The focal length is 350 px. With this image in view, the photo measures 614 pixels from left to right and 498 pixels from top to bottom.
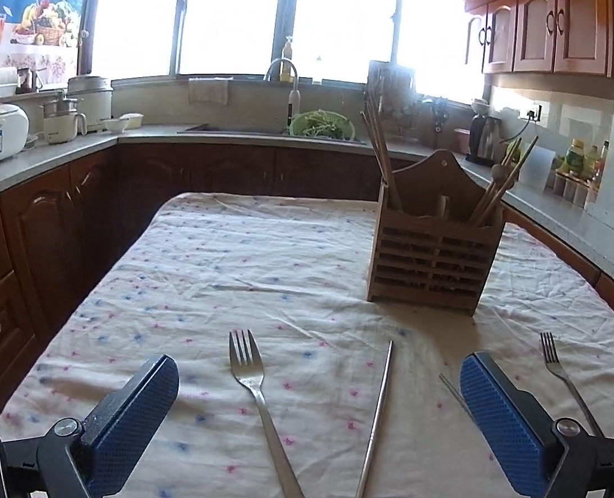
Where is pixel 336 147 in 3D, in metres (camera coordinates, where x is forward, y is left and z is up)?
(1.311, -0.112, 0.399)

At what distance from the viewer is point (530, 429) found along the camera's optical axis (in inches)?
2.43

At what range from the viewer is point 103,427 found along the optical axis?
0.06 meters

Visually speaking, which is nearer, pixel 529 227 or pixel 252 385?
pixel 252 385

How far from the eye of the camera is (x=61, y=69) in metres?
1.48

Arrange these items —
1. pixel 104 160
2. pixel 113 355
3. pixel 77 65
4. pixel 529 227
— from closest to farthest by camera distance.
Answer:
pixel 113 355 → pixel 529 227 → pixel 104 160 → pixel 77 65

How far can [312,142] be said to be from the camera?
1.30m

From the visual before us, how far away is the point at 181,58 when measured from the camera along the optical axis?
1.81m

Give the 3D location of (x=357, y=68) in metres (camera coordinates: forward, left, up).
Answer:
(1.822, -0.289, 1.063)

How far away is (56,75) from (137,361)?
2.11 metres

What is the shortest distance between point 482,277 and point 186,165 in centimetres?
125.6

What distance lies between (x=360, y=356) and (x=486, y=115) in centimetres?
211.4

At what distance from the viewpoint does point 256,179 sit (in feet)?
4.51

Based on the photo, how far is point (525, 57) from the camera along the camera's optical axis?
3.536ft

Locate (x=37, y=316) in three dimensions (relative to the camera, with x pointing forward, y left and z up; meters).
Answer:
(0.844, 0.867, -0.210)

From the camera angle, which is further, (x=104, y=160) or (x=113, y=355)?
(x=104, y=160)

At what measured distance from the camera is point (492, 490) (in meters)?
0.18

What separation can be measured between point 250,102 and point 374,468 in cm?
183.2

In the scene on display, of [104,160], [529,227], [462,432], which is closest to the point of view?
[462,432]

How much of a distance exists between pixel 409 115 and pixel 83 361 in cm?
171.9

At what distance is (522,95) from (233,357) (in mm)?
1997

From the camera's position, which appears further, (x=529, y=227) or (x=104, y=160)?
(x=104, y=160)

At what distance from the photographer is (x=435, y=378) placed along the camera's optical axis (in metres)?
0.29
